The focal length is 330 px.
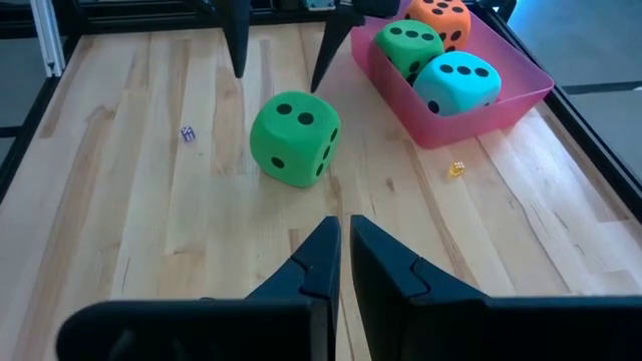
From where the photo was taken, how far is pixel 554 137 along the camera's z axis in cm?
45.1

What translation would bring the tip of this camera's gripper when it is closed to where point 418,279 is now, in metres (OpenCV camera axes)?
(0.009, 0.002, -0.045)

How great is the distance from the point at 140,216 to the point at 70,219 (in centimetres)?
7.6

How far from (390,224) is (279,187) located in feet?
0.446

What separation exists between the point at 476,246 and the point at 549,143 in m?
0.207

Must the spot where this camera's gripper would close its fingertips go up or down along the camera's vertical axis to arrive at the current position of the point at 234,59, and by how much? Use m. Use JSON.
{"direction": "up", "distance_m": 0.127}

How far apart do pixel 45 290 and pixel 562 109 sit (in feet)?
2.195

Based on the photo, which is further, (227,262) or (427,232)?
(427,232)

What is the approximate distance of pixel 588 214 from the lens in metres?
0.381

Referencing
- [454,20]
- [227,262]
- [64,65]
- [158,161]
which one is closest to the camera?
[227,262]

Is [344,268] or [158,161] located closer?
[344,268]

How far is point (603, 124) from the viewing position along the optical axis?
1645 mm

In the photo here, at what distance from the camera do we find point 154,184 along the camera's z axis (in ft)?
1.272

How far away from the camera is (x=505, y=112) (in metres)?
0.418

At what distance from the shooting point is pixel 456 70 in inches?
15.59

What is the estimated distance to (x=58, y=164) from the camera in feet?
1.307

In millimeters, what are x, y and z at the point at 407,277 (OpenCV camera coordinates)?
(18, 20, 65)

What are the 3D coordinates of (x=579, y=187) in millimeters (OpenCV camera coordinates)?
(325, 11, 403)

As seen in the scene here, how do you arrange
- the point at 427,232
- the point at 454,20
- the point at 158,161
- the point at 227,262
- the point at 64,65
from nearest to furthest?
1. the point at 227,262
2. the point at 427,232
3. the point at 158,161
4. the point at 454,20
5. the point at 64,65

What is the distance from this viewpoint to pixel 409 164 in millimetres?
416

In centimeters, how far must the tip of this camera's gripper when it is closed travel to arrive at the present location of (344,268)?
23.9

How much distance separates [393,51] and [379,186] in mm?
181

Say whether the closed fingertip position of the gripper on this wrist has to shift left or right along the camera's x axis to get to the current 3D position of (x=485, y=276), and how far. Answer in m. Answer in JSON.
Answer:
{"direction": "right", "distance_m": 0.161}

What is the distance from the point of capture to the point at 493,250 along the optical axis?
352mm

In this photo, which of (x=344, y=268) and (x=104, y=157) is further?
(x=104, y=157)

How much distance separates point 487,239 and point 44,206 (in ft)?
1.628

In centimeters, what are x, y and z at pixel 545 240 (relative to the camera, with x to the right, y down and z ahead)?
(25.2, 6.9, 36.1)
